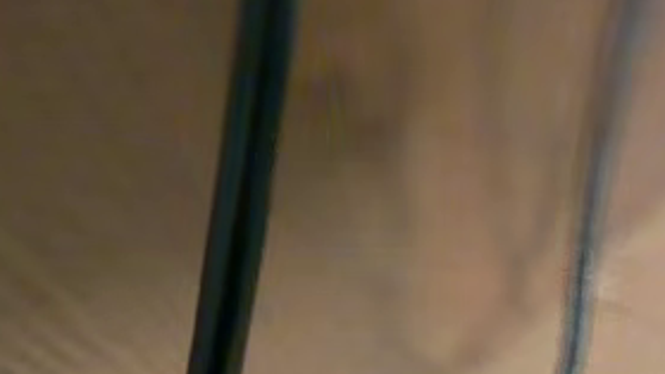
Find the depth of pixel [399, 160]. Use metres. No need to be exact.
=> 0.17 metres.
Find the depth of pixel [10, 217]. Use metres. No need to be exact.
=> 0.10 metres.
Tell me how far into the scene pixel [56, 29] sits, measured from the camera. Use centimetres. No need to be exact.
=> 10 centimetres.
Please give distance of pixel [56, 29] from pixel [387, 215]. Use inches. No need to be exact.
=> 4 inches.
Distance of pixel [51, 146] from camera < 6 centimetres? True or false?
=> False.
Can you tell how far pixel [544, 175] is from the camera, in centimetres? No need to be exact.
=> 22 centimetres.
